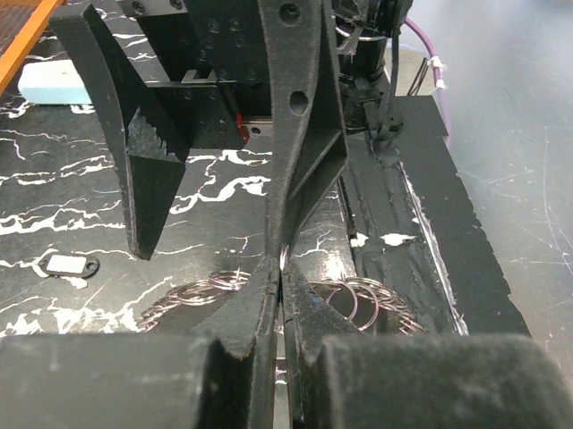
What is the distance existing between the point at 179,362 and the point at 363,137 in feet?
1.34

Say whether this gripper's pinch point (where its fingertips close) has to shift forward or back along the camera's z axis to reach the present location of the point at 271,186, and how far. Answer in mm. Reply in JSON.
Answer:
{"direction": "forward", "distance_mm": 22}

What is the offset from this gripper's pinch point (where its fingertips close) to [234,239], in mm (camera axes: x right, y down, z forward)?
(-44, 4, 199)

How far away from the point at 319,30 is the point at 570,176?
1.249 feet

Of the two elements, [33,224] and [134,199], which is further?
[33,224]

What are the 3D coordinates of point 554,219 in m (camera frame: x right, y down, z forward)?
(0.256, 0.005, 0.366)

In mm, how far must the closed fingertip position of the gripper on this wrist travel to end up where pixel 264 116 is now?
102

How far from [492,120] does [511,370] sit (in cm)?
47.0

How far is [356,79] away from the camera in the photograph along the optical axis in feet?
1.46

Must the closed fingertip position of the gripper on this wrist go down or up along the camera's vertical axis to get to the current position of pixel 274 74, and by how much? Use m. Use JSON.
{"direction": "up", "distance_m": 0.073}

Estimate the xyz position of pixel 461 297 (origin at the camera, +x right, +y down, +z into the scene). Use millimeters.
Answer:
(146, 69, 322)

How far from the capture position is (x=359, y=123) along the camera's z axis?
42.1 cm

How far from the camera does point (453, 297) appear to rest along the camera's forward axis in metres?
0.32

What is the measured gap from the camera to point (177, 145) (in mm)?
228

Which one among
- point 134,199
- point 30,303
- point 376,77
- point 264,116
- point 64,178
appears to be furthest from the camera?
point 376,77

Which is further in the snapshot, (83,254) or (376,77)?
(376,77)

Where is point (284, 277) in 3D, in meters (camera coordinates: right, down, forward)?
(-0.001, 0.021, 0.126)

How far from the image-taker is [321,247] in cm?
34.6

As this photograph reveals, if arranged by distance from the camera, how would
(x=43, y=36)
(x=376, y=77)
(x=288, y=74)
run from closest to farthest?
(x=288, y=74)
(x=376, y=77)
(x=43, y=36)

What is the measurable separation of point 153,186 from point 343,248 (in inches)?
7.48

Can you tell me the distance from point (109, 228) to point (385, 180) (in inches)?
10.50

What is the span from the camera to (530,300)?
1.058ft

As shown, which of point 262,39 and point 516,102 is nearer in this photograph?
point 262,39

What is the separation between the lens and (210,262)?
33.6 cm

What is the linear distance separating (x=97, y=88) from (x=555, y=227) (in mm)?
394

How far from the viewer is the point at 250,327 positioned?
0.08 metres

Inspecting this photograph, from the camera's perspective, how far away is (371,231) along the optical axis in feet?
1.18
